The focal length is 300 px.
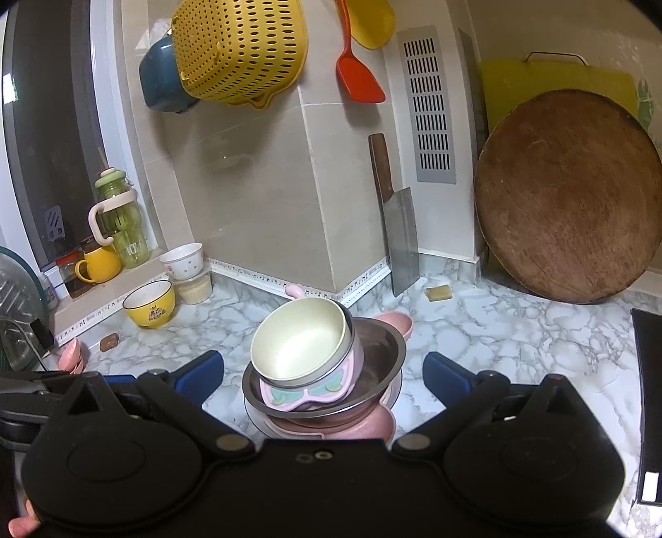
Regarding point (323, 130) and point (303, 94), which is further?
point (323, 130)

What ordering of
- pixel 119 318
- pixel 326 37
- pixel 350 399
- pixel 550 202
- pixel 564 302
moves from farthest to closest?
pixel 119 318 → pixel 564 302 → pixel 550 202 → pixel 326 37 → pixel 350 399

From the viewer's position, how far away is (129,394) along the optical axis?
7.2 cm

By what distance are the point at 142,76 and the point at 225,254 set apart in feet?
1.509

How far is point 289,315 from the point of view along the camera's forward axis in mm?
378

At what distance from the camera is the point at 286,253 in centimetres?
53.1

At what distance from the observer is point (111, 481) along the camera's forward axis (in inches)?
1.44

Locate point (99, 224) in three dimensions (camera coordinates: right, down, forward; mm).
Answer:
(-538, -137, 587)

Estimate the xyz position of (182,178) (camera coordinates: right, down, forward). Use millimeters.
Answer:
(-351, -256, 679)

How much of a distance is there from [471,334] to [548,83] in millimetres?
492

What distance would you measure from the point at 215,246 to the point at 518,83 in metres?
0.754

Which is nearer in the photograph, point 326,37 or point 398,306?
point 326,37

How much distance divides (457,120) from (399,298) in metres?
0.354

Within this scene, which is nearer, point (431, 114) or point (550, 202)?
point (550, 202)

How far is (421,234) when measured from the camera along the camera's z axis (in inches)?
24.12

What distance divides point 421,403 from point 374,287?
9.57 inches

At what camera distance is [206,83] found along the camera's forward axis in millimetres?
329

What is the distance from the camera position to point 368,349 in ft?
1.250

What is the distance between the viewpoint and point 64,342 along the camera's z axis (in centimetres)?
53.2

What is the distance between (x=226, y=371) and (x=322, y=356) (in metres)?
0.217

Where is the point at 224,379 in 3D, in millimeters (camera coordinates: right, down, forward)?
(-160, 157, 459)

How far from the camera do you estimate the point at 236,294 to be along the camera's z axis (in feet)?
2.314

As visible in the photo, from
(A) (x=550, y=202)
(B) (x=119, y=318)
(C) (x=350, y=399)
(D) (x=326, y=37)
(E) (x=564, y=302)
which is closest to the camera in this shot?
(C) (x=350, y=399)
